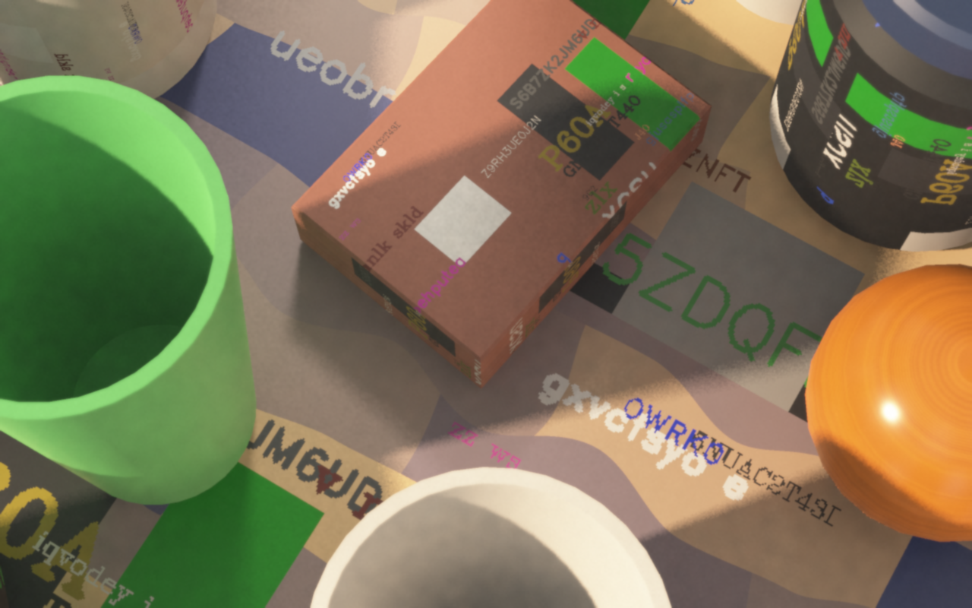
Input: Determine whether the cup at 118,292 is positioned at a distance of less than 8 inches from the camera. Answer yes or no.
Output: no
Input: How far does the box at 501,177 lie from the point of view of this shot? Answer in a sentence.
Output: It's 16.5 inches away.
Input: What distance is point 447,23 from the camera at? Tell me briefly.
Output: About 18.0 inches from the camera.
Input: Compare the depth of point 91,372 and point 926,11. Which is farther? Tell me briefly.
Output: Farther: point 91,372
Input: Distance of the cup at 118,292 relative to the box at 501,177? Tell me briefly.
Output: About 3.7 inches, straight-line.
Input: So is point 107,383 further from the camera than 10 inches, would you say? Answer yes or no.
Output: yes
Input: How far is point 190,261 from where the picture was taken? Answer in a sentence.
Output: The camera is 15.1 inches from point 190,261.
Input: How far are point 447,23 and point 588,97 from each other? Answer in a sentence.
Output: The distance is about 2.0 inches.
